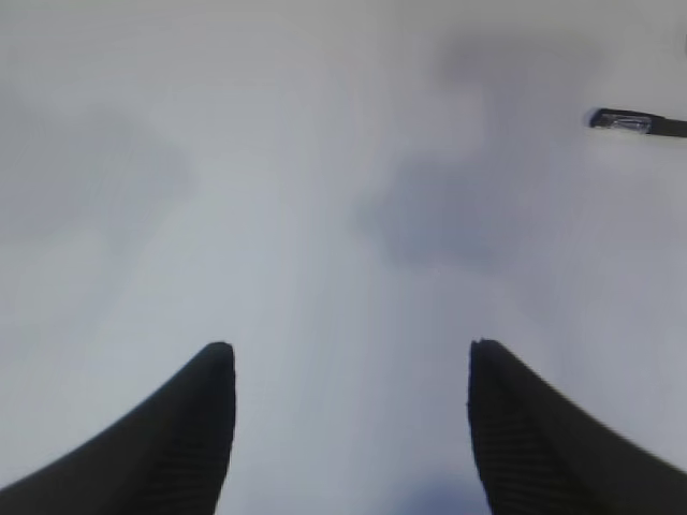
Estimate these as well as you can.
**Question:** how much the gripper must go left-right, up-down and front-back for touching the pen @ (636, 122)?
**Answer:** right: 18.0 cm; up: 2.1 cm; forward: 23.9 cm

